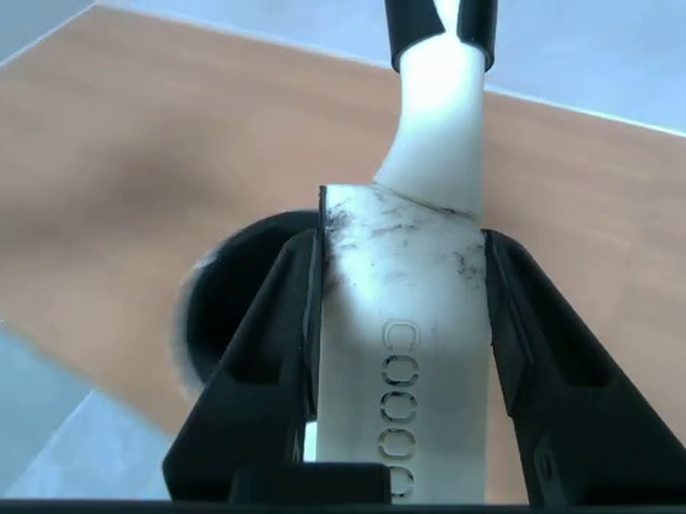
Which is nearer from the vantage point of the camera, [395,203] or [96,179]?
[395,203]

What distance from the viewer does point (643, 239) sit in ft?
1.667

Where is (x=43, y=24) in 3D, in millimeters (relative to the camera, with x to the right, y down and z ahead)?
(-574, -446, 918)

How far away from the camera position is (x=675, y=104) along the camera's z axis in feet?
1.759

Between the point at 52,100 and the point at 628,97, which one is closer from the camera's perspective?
the point at 628,97

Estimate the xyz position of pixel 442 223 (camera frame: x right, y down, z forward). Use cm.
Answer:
(2.6, -0.9, 12.3)

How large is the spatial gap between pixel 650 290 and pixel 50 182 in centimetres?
84.1

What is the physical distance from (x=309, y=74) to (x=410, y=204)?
737mm

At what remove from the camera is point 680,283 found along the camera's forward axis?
0.471m

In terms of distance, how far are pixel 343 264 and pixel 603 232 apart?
50.0cm

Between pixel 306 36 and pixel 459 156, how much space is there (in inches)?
29.05

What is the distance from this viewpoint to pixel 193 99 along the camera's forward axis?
82.2 centimetres

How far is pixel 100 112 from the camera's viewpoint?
84.6cm

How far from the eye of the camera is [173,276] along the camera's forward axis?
58.7cm

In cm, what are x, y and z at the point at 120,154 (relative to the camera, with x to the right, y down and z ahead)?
(-35.4, -16.3, 75.9)

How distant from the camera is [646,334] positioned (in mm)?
446

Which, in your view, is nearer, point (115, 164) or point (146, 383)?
point (146, 383)

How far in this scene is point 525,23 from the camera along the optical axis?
562 mm

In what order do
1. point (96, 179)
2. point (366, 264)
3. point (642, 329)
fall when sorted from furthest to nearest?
point (96, 179)
point (642, 329)
point (366, 264)

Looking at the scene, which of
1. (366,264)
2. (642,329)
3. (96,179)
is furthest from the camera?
(96,179)

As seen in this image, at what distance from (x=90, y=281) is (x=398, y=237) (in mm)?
586

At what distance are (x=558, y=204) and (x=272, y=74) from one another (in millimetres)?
535

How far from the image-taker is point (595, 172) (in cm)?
57.2
